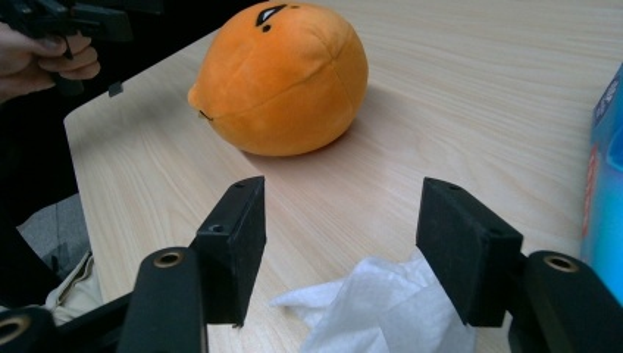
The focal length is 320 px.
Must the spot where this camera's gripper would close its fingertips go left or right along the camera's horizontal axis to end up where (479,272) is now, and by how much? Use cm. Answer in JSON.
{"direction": "right", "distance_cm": 2.8}

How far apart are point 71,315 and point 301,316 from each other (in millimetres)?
295

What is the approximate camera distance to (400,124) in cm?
26.2

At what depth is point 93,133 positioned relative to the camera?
0.425 metres

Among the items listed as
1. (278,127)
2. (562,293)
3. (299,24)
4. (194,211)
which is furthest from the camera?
(194,211)

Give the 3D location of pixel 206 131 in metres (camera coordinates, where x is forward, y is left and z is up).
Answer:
(0.343, 0.112, 0.048)

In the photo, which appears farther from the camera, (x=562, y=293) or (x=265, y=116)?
(x=265, y=116)

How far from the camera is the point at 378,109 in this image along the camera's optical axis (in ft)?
0.929

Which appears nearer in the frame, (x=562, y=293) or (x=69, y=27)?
(x=562, y=293)

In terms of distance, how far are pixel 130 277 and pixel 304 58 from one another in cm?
19.9

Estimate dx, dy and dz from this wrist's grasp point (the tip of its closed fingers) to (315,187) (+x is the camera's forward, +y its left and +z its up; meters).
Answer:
(0.129, 0.006, -0.002)

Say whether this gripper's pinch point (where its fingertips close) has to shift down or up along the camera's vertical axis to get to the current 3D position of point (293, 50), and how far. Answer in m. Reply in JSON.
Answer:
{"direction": "up", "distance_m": 0.084}

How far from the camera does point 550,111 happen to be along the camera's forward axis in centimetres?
22.6

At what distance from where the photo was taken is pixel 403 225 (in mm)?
198

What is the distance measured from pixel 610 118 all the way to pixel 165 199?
305mm

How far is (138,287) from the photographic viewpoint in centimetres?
5.7

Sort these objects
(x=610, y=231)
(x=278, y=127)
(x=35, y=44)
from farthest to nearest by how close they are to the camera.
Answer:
1. (x=35, y=44)
2. (x=278, y=127)
3. (x=610, y=231)

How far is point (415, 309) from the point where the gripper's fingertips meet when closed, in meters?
0.055

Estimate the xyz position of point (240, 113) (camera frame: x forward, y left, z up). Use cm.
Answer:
(21.8, 4.8, 4.3)

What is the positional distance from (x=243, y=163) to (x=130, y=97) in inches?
11.72

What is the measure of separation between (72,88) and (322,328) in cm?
37.7

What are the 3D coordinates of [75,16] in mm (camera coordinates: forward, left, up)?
(266, 198, 134)

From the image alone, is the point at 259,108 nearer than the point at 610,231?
No

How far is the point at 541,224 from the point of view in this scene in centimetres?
17.4

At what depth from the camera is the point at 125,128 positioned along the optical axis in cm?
40.3

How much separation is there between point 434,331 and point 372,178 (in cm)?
12.4

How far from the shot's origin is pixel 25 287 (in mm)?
385
